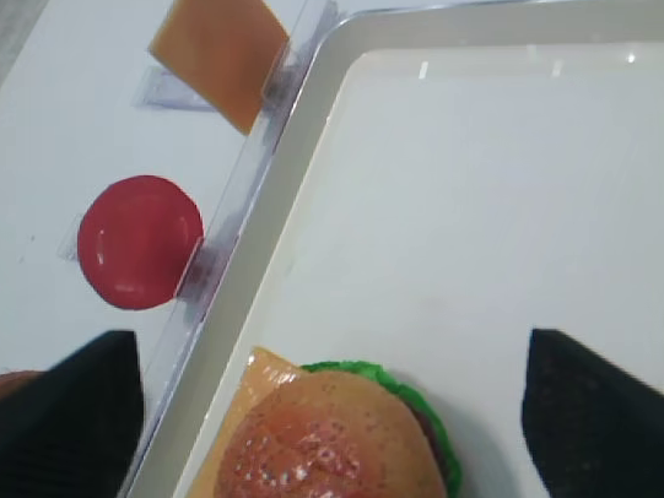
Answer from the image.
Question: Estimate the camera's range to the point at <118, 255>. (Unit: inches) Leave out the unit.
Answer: 13.6

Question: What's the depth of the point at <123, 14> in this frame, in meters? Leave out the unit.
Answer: 0.588

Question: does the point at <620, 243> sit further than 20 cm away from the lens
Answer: Yes.

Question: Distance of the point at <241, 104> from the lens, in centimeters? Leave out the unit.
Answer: 39.0

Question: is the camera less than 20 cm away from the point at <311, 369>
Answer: No.

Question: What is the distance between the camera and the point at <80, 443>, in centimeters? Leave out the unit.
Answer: 9.6

